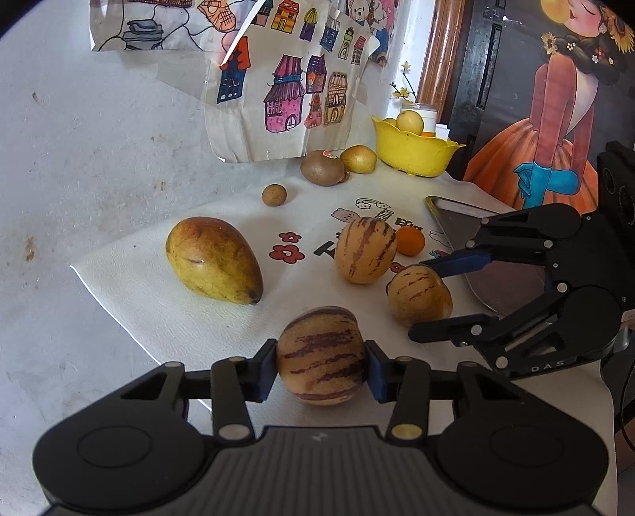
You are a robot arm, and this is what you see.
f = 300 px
**Question:** Please report the distance between the lens and pixel (376, 280). Reply in plain English.
**Answer:** Close to 23.4 cm.

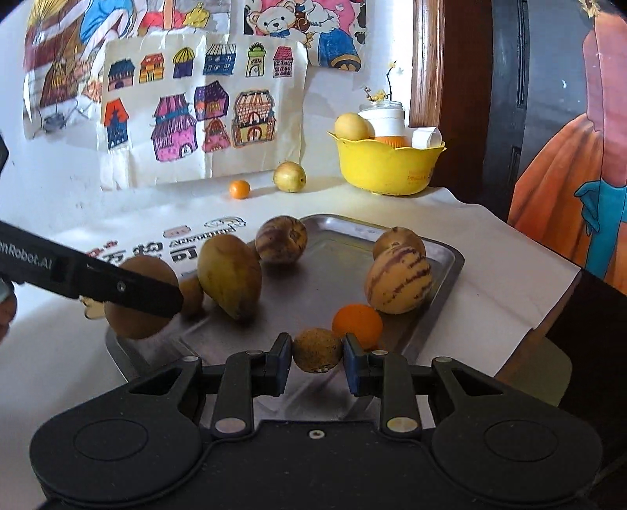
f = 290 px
**Question:** Please report the distance between the lens and pixel (279, 52). Reply in plain English.
**Answer:** Close to 41.0 cm.

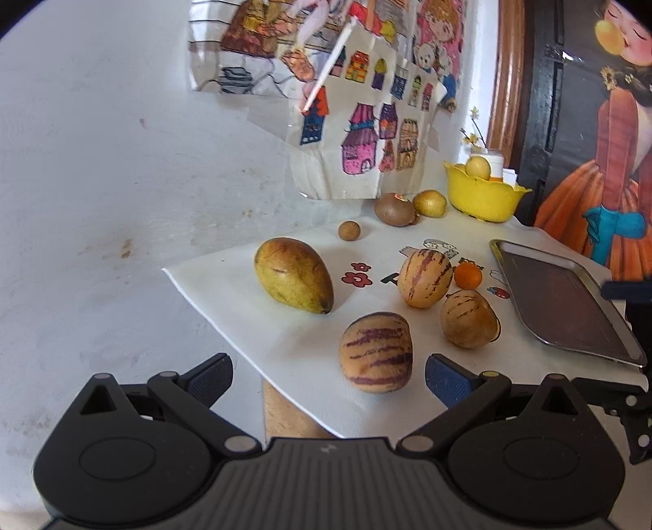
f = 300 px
**Question:** Please report the distance between the lens and pixel (294, 111). Reply in plain English.
**Answer:** Close to 31.8 cm.

